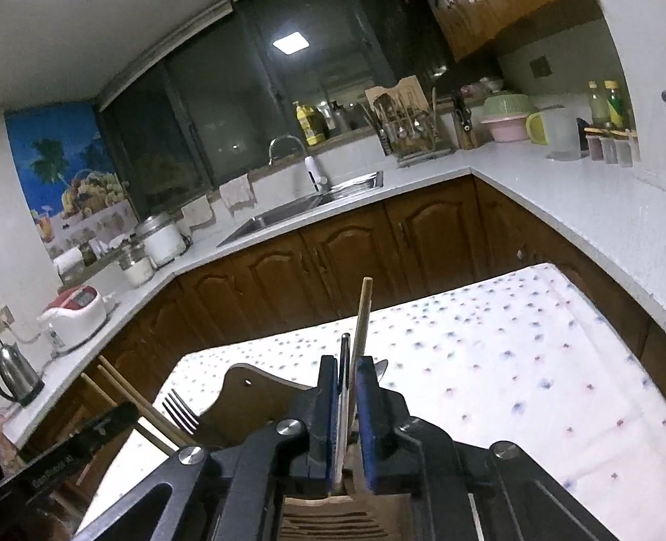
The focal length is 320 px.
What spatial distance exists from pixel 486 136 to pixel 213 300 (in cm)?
157.6

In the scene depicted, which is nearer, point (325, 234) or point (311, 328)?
point (311, 328)

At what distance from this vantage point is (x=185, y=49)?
1583 mm

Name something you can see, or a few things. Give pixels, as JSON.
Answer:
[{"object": "thin utensil", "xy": [344, 393]}]

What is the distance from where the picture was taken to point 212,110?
1764 millimetres

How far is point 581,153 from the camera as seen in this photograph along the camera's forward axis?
692 millimetres

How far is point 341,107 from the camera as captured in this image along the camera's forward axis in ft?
5.157

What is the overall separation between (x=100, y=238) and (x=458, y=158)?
215.1 centimetres

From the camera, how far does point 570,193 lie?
0.528 metres

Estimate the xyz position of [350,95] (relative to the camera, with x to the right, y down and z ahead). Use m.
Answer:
(0.094, -0.999, 1.602)

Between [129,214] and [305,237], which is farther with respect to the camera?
[129,214]

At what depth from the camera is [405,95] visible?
1.302m

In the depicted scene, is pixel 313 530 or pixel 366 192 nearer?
pixel 313 530

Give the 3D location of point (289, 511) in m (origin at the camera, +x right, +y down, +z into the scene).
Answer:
(-0.030, 0.160, 0.164)

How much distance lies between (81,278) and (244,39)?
1.718 m

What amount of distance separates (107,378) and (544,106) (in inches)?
66.84

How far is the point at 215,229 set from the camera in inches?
74.84

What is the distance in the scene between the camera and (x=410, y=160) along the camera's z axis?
1420 mm
